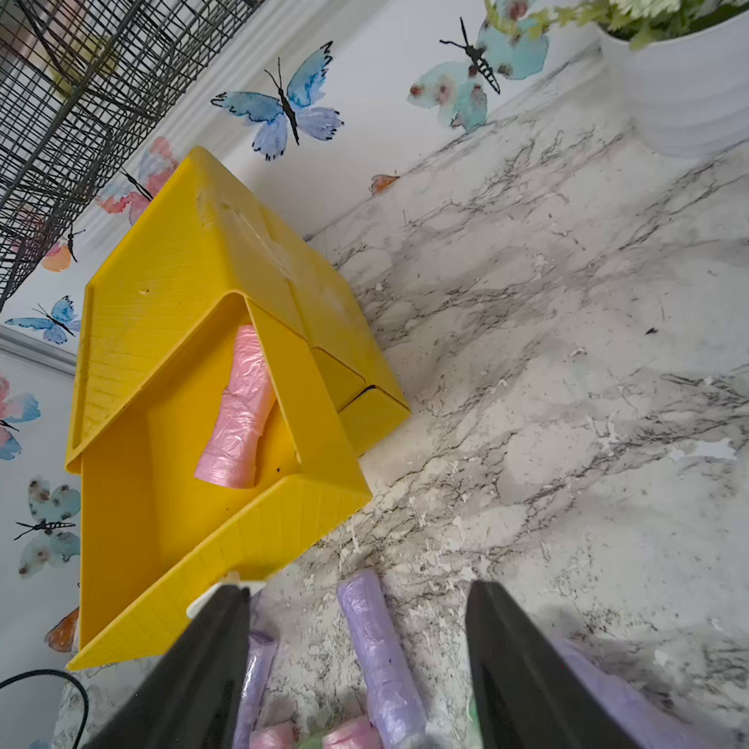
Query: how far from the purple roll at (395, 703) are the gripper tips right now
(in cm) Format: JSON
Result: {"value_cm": 26.4}
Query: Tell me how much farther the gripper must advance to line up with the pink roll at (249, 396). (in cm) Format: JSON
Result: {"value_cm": 17.3}
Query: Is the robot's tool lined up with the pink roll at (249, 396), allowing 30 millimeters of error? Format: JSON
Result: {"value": false}
